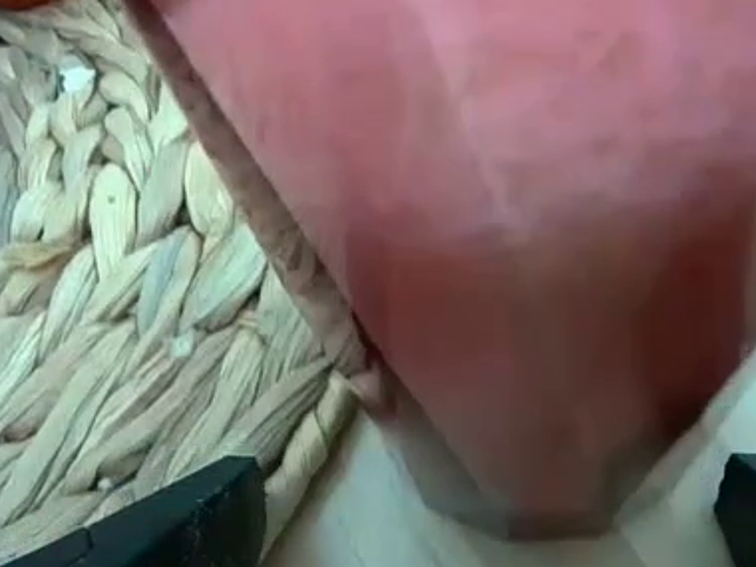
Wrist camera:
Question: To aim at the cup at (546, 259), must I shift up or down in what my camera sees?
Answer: up

